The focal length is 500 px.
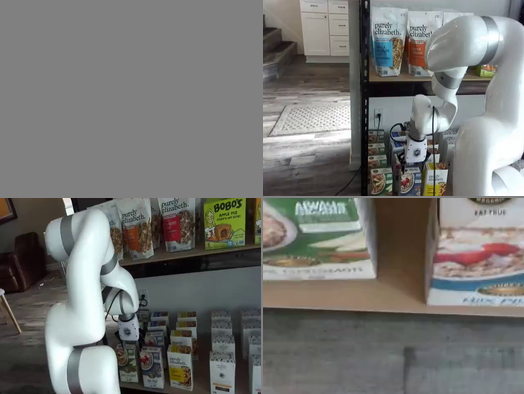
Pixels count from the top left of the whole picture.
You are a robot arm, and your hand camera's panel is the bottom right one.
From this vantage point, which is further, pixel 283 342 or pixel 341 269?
pixel 283 342

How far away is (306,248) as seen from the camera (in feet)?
1.176

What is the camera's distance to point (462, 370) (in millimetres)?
537

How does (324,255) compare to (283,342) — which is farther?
(283,342)

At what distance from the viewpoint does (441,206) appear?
0.899ft

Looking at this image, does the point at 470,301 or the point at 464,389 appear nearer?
the point at 470,301

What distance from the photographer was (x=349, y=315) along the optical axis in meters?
0.552

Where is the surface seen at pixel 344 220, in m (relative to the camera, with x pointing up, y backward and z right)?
(0.045, -0.307, -0.030)

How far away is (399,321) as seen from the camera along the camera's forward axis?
54.9 cm

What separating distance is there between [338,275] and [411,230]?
85 millimetres

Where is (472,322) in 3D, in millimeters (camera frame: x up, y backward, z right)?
(-29, -545, 86)

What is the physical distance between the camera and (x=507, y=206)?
0.887 feet

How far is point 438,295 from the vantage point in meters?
0.411

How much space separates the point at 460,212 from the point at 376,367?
301mm

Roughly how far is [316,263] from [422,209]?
0.131m

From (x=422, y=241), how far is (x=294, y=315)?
6.87 inches

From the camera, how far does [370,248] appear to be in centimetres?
38.6
